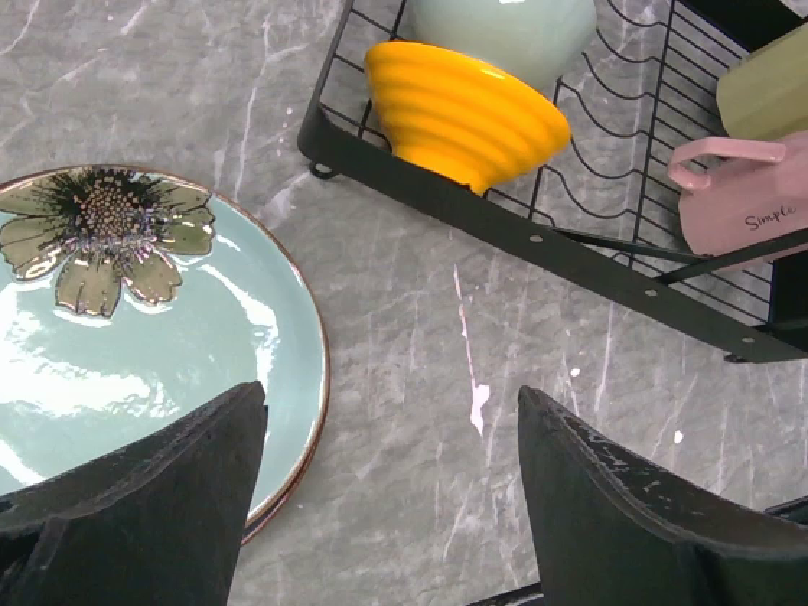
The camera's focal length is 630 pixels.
<question>Is the statement 'the pink mug at x=791, y=182 is to the left of the gripper, as the camera sees it' true or false?</question>
<answer>false</answer>
<question>If I poke the teal plate at x=61, y=326 on its left side, will it slide toward the centre of the photo?</question>
<answer>yes</answer>
